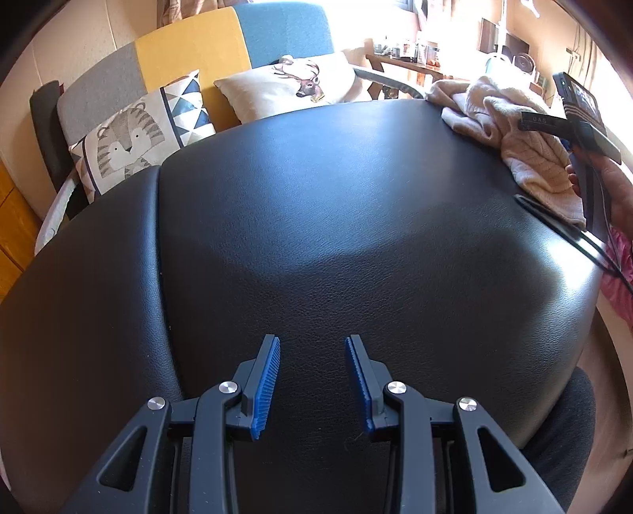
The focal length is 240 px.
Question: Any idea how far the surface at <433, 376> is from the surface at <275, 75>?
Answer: 847 mm

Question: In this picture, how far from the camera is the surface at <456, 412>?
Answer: 63 mm

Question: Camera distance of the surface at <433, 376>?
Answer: 137 mm

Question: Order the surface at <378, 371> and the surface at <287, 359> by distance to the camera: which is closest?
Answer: the surface at <378, 371>

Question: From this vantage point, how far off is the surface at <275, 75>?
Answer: 569 mm

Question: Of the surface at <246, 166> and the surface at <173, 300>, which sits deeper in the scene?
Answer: the surface at <246, 166>

